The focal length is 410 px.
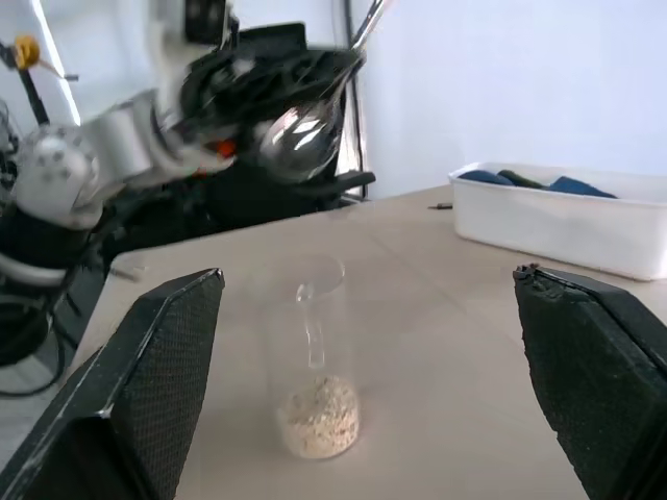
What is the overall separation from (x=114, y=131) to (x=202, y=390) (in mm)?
243

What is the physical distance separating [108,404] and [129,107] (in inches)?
10.49

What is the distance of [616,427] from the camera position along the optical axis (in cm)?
6.3

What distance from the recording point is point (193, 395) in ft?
0.258

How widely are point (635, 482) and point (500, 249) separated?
52.7 centimetres

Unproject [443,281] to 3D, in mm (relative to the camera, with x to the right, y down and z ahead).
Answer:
(139, 38, 496)

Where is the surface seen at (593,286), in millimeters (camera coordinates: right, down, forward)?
(50, 7, 76)

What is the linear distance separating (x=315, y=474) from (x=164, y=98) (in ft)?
0.866

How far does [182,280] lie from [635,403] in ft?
0.269

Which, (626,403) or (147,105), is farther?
(147,105)

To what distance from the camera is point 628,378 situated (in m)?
0.060

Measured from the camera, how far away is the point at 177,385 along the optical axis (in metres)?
0.072

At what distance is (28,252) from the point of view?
11.18 inches

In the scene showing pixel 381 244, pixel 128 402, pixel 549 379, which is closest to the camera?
pixel 128 402

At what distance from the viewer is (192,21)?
0.768ft

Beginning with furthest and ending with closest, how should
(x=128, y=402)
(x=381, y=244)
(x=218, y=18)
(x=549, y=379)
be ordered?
(x=381, y=244) > (x=218, y=18) > (x=549, y=379) > (x=128, y=402)

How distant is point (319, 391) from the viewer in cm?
27.3

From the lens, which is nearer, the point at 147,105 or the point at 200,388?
the point at 200,388

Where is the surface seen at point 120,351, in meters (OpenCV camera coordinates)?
(-0.032, 0.016, 0.063)

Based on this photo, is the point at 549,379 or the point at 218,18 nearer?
the point at 549,379

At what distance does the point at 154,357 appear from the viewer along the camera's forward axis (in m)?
0.065

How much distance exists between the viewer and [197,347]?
8.3 centimetres
